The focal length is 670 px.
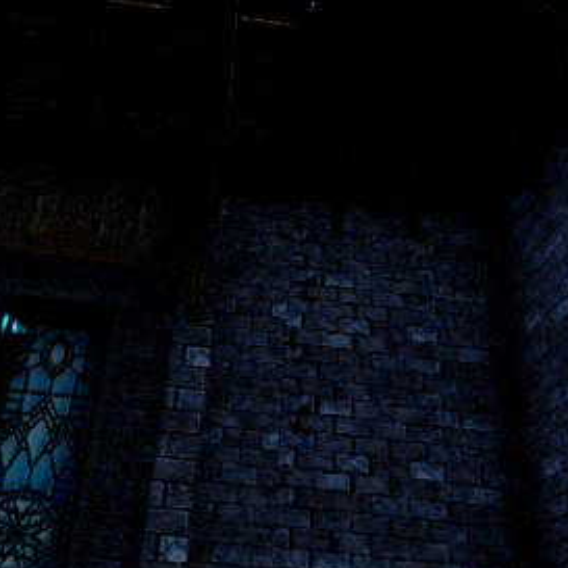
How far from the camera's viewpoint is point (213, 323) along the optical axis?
281 inches

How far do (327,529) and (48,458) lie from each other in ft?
9.60

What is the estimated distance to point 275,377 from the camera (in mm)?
6992

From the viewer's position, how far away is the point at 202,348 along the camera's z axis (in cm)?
697

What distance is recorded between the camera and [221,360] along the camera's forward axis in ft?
23.0

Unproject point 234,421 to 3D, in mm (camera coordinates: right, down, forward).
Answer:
(-523, 1417, 6682)

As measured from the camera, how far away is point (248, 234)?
7.87m

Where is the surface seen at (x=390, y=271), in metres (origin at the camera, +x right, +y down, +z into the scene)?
(1.22, -0.12, 7.87)

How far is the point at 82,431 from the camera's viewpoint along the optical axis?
685cm

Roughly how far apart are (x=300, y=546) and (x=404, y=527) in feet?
3.43

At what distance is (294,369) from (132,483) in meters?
2.04

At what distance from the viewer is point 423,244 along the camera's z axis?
8.13 m

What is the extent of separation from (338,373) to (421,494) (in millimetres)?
1486

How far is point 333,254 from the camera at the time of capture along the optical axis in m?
7.88

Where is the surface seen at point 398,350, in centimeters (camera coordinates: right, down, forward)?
(124, 76, 736)

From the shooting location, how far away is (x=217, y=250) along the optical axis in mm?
7610
